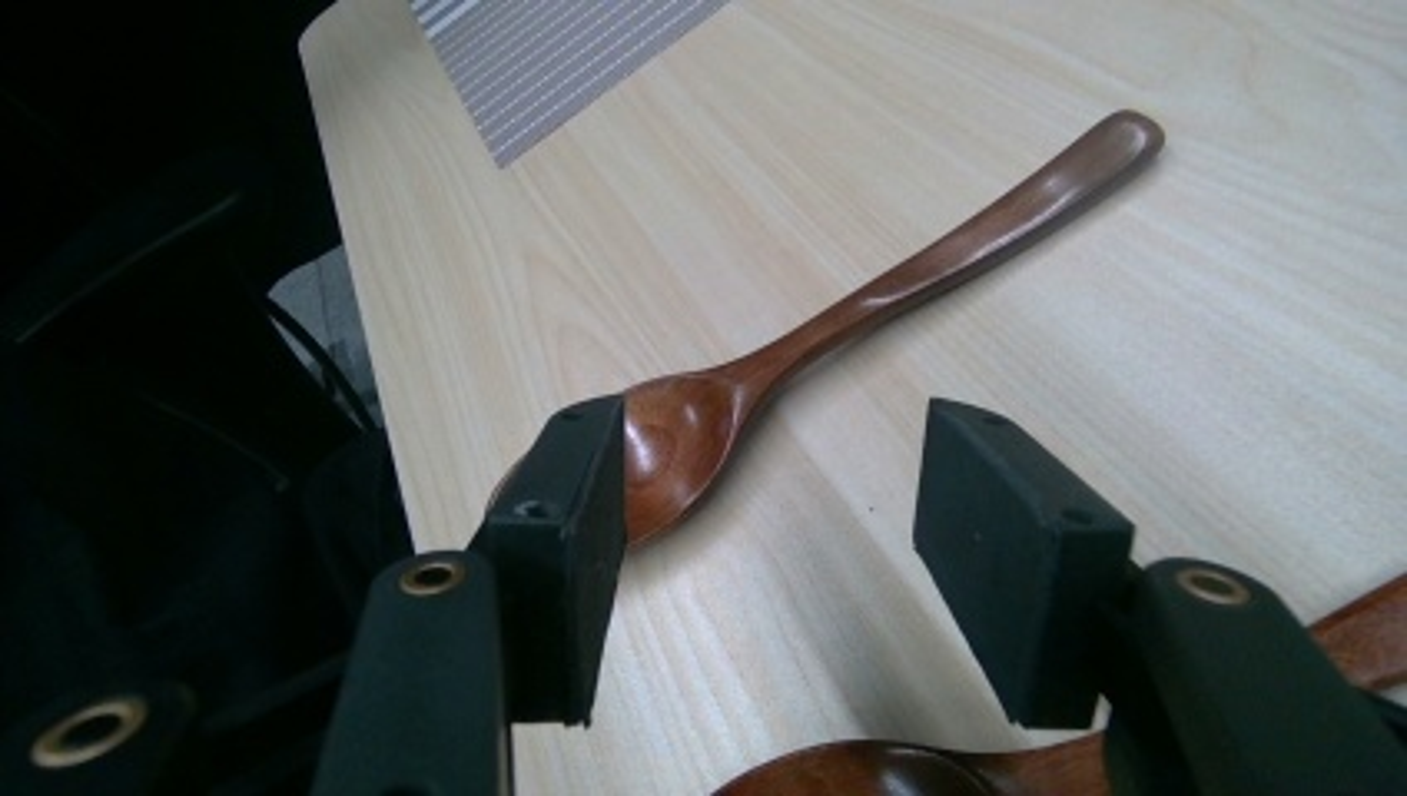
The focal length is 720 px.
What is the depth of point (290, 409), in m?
0.49
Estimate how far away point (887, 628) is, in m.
0.14
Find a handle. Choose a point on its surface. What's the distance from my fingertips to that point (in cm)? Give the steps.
Where the fingertips would meet: pixel (759, 439), depth ≈ 11.2 cm
Handle: pixel (1119, 140), depth ≈ 16.7 cm
Forward = object depth − fingertip depth = 16.7 − 11.2 = 5.5 cm
Right of the fingertips ≈ 8.9 cm
Down from the fingertips ≈ -6.6 cm
Straight-line distance = √(forward² + right² + down²) = √(5.5² + 8.9² + (-6.6)²) = 12.4 cm
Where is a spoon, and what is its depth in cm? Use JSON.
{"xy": [691, 409], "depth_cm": 17.2}
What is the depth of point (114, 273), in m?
0.37
